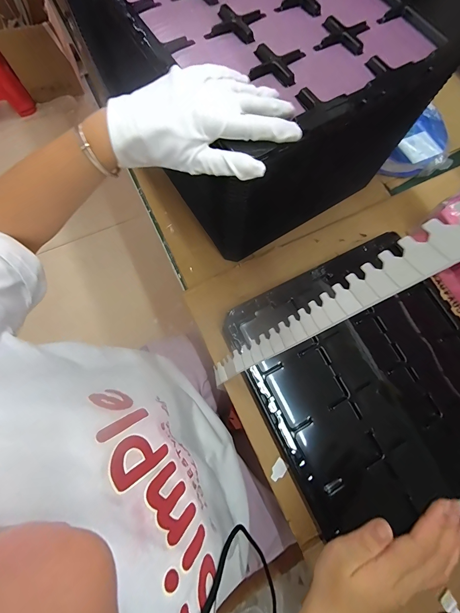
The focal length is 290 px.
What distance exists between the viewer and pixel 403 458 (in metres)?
0.430

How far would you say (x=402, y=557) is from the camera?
0.290 meters

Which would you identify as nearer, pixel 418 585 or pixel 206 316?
pixel 418 585

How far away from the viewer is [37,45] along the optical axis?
118.5 cm

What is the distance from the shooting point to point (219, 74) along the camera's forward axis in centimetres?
26.5

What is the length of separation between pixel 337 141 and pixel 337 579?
46.2 centimetres

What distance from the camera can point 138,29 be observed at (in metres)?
0.302

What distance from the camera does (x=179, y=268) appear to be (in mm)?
518

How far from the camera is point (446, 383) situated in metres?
0.449

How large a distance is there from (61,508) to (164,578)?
0.096 meters

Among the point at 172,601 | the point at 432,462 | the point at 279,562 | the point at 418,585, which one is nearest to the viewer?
the point at 172,601

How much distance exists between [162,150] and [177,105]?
0.042m

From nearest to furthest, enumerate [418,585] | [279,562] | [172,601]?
[172,601]
[418,585]
[279,562]

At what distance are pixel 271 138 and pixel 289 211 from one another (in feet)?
0.734

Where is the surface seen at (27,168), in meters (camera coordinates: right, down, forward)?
(-0.214, -0.148, 0.288)

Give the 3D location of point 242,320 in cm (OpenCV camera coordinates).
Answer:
(1.9, 1.6, 45.6)

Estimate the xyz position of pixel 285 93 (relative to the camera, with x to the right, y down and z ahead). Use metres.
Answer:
(0.062, -0.240, 0.292)

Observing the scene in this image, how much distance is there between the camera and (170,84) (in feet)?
0.819

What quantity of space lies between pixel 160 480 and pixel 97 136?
32.9cm

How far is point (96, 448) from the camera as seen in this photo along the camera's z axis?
25.5cm

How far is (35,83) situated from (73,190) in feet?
5.544

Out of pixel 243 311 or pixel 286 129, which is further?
pixel 243 311

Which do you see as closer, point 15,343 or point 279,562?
point 15,343
